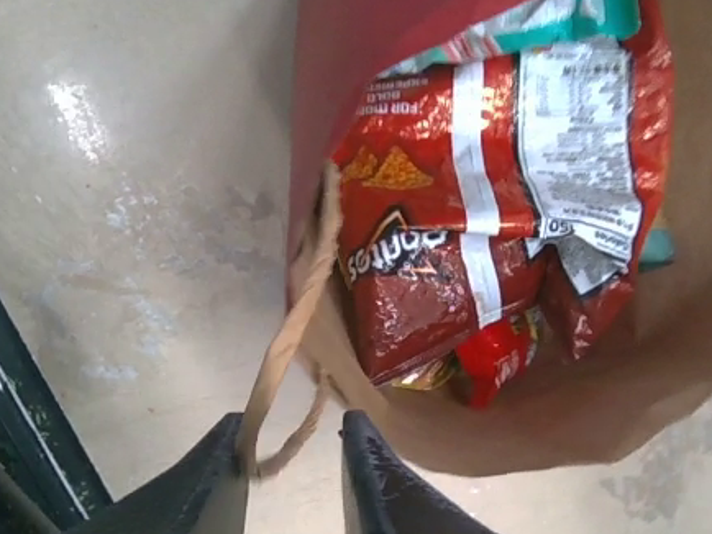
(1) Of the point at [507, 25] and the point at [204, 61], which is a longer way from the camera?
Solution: the point at [204, 61]
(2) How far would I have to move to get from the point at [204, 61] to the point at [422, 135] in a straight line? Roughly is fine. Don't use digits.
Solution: six inches
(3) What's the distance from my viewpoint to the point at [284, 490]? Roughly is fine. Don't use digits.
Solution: seventeen inches
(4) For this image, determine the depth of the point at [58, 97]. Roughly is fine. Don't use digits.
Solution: fourteen inches
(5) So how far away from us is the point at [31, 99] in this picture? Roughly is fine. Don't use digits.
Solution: fourteen inches
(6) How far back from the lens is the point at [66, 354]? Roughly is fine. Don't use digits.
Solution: fifteen inches
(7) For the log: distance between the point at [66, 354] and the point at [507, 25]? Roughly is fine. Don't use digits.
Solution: twelve inches
